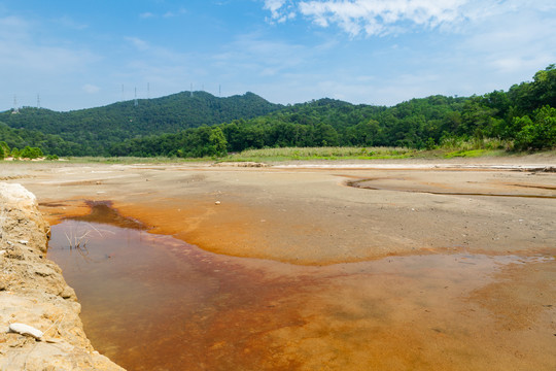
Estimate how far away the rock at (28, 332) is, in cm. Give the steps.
Edge pixels: (9, 325), (43, 335)
True size: about 26.6 cm
Size in the image = sqrt((43 - 9)^2 + (335 - 325)^2) = 35 px
Focal length: about 320 px
Depth = focal length * true size / size in the image = 320 * 26.6 / 35 = 243.2 cm
